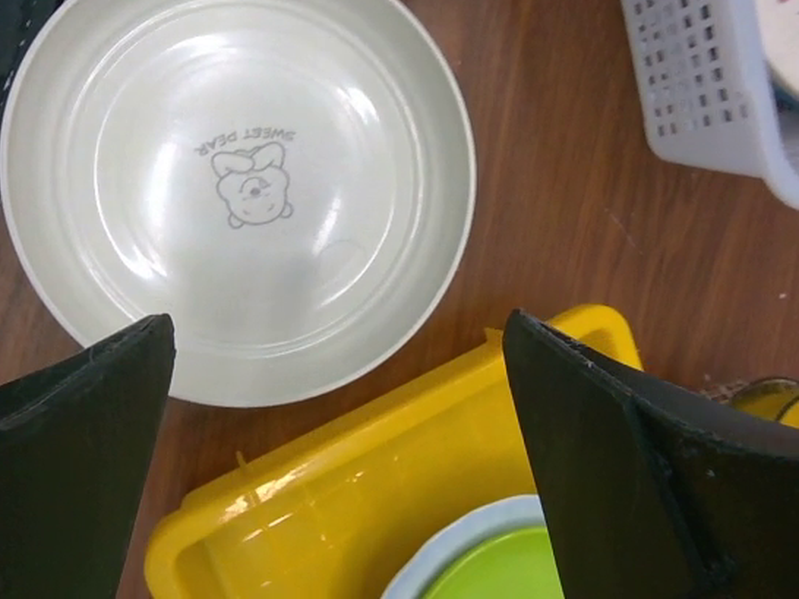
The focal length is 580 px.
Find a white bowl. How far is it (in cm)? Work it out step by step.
Position in the image: (236, 160)
Edge pixels: (30, 52), (448, 282)
Size in the image = √((448 - 30)² + (282 - 52)²) = 477 px
True size ≈ 19.6 cm
Depth = focal length × true size / size in the image = 580 × 19.6 / 477 = 23.8 cm
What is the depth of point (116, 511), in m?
0.112
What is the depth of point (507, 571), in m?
0.293
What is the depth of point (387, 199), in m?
0.277
